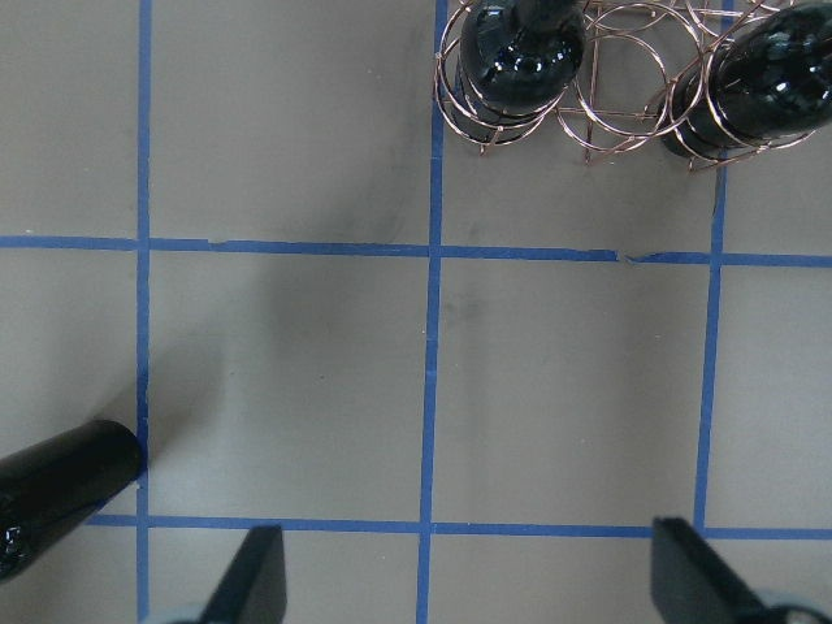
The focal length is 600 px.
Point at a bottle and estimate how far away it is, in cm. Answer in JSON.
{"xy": [770, 85], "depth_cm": 34.0}
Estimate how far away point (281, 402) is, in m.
0.513
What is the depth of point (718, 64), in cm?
38.8
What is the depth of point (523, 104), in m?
0.348
